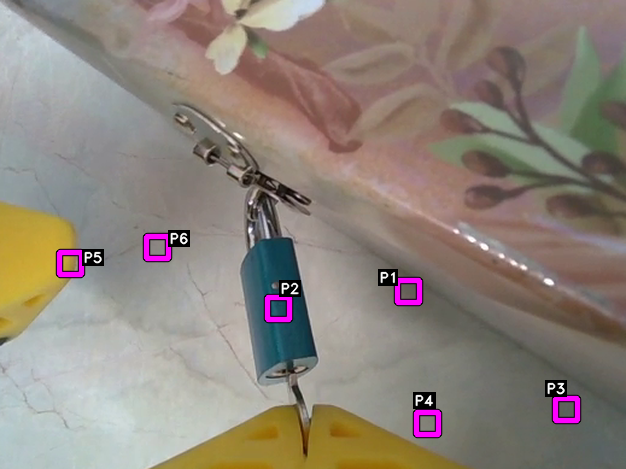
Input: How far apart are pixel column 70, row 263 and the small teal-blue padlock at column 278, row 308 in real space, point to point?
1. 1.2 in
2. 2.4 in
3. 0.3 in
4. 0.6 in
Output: 2
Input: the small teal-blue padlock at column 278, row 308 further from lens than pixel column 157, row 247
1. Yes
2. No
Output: 2
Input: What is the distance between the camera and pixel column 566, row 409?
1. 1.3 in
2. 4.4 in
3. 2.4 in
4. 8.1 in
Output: 2
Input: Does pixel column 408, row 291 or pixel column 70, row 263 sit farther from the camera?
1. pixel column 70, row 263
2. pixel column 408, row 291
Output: 2
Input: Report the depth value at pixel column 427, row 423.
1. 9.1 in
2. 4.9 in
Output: 2
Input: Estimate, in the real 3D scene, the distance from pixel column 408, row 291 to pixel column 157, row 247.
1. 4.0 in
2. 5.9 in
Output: 1
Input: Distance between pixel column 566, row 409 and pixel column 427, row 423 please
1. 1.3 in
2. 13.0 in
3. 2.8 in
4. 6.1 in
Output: 1
